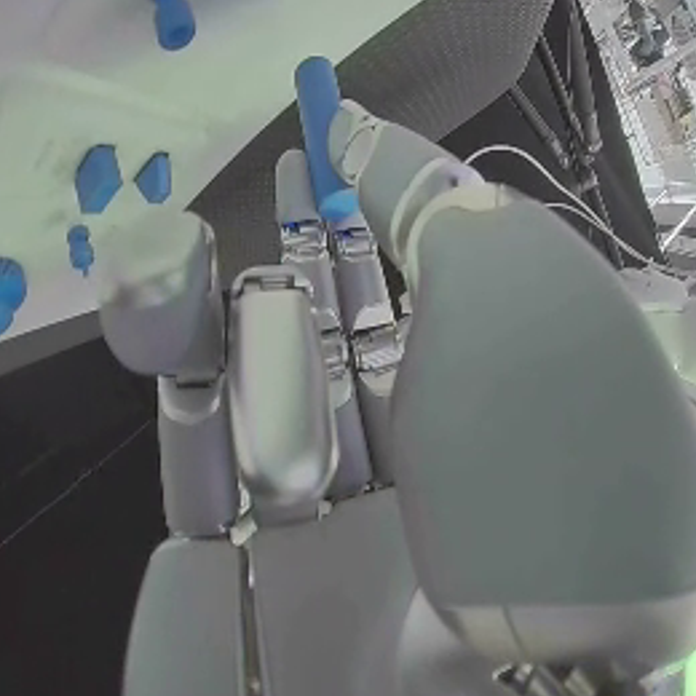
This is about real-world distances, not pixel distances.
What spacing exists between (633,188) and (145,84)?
1622mm

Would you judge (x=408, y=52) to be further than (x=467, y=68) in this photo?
No

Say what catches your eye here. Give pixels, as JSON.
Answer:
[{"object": "small blue peg", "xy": [317, 116]}]

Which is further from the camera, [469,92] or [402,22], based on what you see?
[469,92]

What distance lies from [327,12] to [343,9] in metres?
0.011

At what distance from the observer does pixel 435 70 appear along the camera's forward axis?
0.299m

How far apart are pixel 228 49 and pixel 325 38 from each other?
6.1cm

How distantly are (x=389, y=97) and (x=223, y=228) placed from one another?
0.664ft

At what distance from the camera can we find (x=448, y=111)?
0.435 metres

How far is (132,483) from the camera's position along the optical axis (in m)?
0.803

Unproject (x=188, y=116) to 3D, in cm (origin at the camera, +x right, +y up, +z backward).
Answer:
(-9.0, 9.3, -17.1)

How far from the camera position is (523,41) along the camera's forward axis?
1.066ft

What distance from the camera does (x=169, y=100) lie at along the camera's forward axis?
5.95 inches

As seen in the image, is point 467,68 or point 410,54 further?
point 467,68

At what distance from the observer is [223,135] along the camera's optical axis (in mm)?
211

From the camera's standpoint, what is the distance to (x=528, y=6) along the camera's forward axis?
0.804 ft

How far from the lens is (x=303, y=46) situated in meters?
0.173

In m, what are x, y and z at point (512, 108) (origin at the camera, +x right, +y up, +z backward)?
(0.296, 0.356, -0.558)
